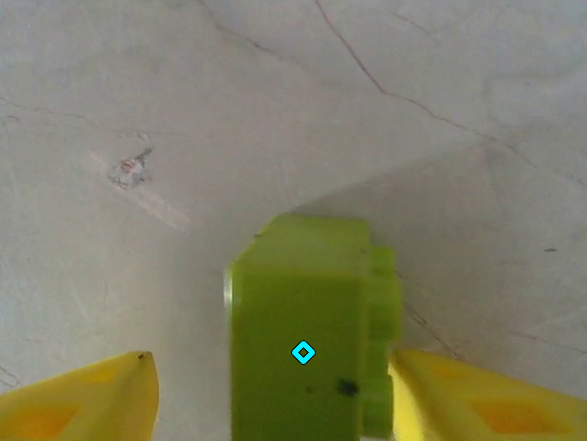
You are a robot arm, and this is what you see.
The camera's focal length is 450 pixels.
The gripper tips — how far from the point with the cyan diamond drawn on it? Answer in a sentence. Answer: Around 34 mm to the point with the cyan diamond drawn on it.
